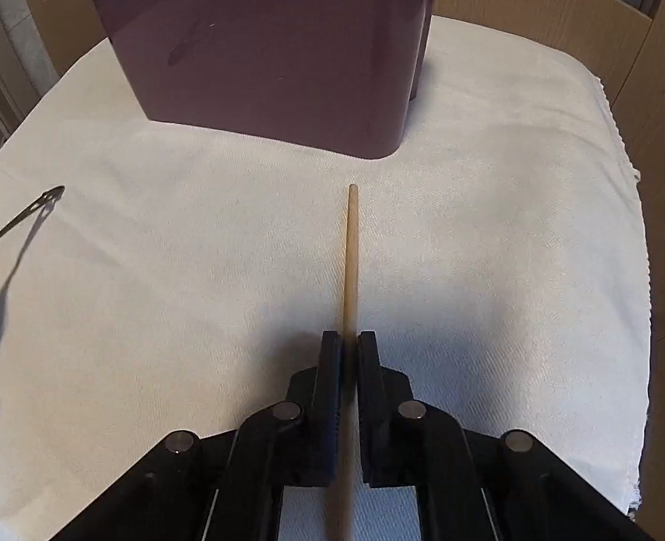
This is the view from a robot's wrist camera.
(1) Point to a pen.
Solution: The camera can't see the pen from here.
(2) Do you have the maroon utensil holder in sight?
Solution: yes
